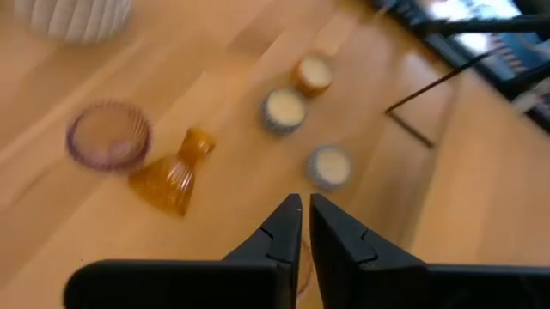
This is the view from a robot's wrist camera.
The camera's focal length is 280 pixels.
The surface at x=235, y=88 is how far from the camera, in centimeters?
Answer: Roughly 39.7 centimeters.
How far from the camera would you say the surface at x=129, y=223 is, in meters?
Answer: Its depth is about 0.308 meters.
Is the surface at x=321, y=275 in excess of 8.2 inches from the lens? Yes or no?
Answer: No
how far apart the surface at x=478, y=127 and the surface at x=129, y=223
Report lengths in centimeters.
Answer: About 42.1 centimeters, straight-line.
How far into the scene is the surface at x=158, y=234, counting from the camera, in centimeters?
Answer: Approximately 31.5 centimeters.
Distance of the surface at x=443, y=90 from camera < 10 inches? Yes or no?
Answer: No
